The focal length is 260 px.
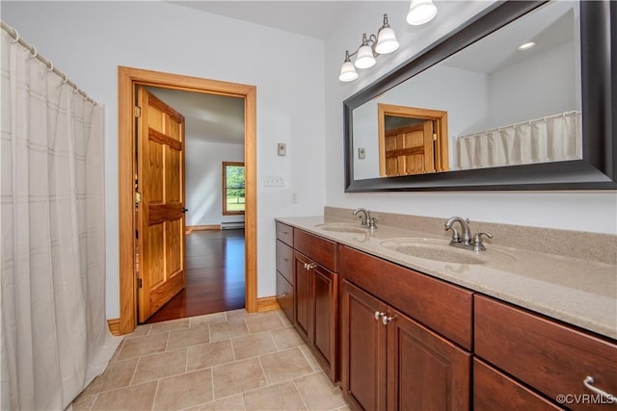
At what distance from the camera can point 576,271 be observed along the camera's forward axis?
0.73m

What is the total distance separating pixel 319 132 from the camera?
2.65m

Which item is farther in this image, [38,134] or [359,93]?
[359,93]

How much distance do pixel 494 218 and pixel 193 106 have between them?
4.62 metres

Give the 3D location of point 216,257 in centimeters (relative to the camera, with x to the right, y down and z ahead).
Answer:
(-157, 89, 439)

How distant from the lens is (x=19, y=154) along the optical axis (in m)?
1.11

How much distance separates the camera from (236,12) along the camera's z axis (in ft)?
7.38

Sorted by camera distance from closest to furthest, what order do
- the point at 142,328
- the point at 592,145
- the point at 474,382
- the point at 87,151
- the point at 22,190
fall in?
the point at 474,382
the point at 592,145
the point at 22,190
the point at 87,151
the point at 142,328

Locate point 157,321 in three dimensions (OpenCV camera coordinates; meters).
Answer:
(-1.30, 1.00, 2.23)

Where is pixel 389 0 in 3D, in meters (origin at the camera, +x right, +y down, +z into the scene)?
(0.54, -1.36, 1.71)

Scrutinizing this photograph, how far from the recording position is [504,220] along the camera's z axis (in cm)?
110

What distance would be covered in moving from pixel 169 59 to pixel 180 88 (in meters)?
0.23

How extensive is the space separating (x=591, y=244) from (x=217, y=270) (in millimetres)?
3643

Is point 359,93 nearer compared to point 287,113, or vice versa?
point 359,93

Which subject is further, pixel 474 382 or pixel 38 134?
pixel 38 134

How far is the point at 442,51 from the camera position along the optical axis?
134 centimetres

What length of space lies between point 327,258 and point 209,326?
1357 millimetres

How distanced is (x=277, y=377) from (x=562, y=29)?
2.05 metres

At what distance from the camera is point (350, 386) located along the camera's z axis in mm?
1237

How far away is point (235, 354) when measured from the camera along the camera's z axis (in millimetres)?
1754

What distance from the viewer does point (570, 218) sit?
2.95 feet

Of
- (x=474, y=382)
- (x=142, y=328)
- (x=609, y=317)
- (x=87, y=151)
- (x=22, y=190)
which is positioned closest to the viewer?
(x=609, y=317)

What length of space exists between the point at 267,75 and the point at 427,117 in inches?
64.2
